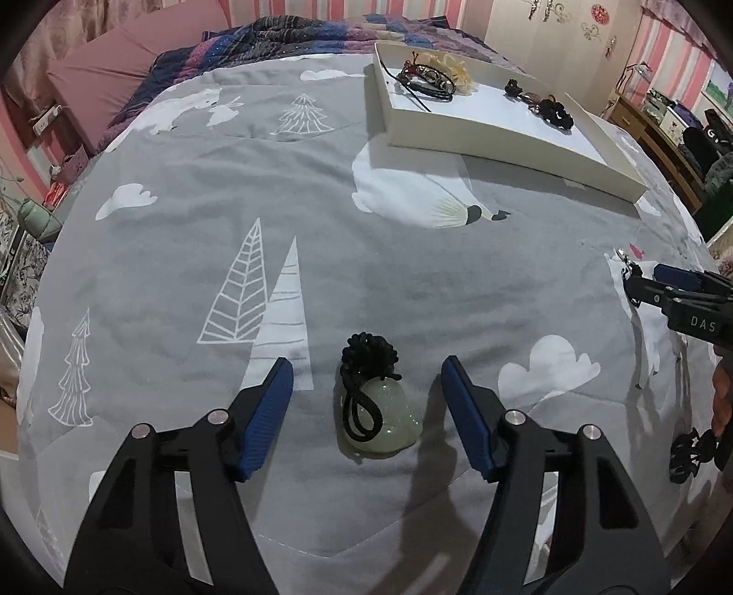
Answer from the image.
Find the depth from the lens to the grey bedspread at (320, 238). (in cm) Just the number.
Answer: 15.5
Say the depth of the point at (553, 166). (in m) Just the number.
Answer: 0.200
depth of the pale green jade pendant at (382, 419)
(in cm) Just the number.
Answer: 10.9
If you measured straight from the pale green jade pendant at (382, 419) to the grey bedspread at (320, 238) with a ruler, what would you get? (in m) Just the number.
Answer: 0.100
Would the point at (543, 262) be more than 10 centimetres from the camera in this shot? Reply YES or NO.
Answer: YES
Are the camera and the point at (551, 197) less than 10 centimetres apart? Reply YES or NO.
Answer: NO
